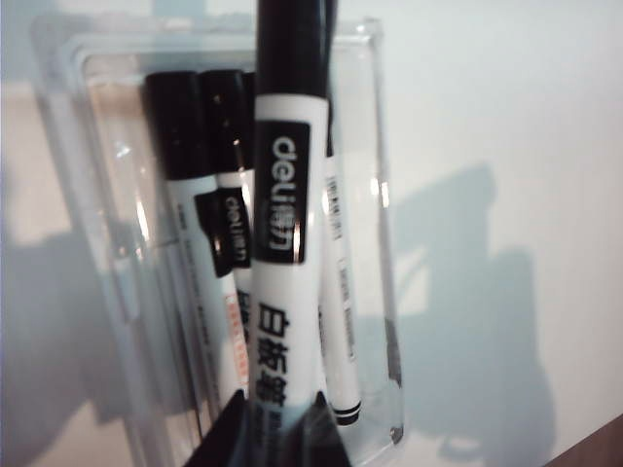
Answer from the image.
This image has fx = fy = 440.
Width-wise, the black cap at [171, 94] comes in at 0.6 in.
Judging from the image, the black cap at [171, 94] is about 1.2 in long.
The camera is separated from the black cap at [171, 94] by 4.9 in.
